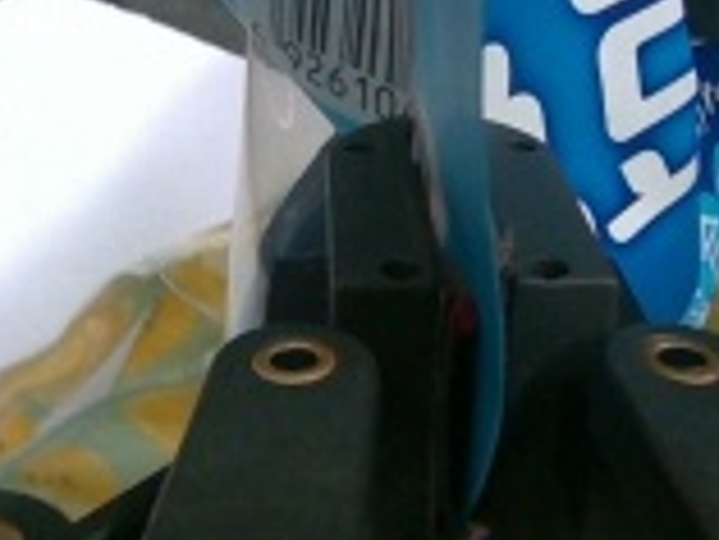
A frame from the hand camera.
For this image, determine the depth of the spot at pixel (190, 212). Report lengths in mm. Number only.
378
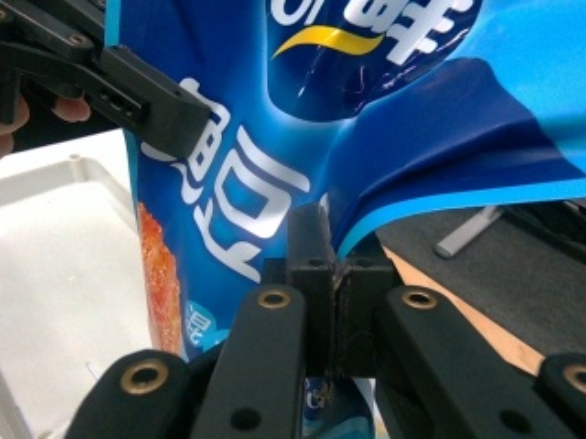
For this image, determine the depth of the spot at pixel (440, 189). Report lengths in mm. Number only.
77
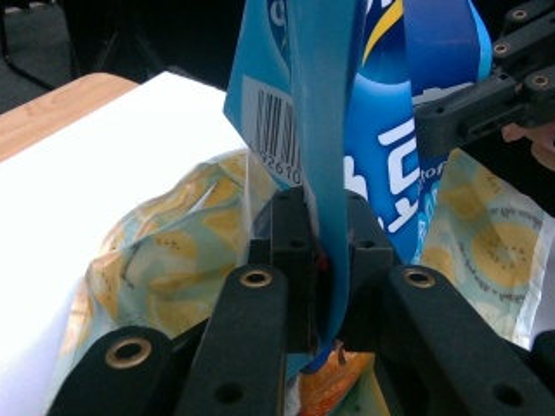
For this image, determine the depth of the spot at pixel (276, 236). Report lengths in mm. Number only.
84
